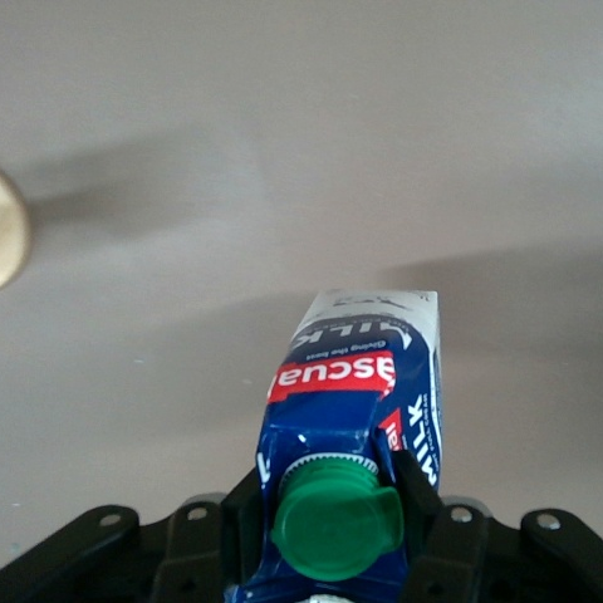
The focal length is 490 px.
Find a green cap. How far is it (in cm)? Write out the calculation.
Location: (337, 520)
Endpoints: (300, 466), (368, 566)
Size in pixels = √((368 - 300)² + (566 - 466)²) = 121 px
Real size ≈ 3.2 cm
Depth = focal length × real size / size in pixels = 490 × 3.2 / 121 = 13.0 cm
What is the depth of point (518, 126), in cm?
38.6
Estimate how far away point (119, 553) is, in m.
0.104
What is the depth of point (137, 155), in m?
0.399
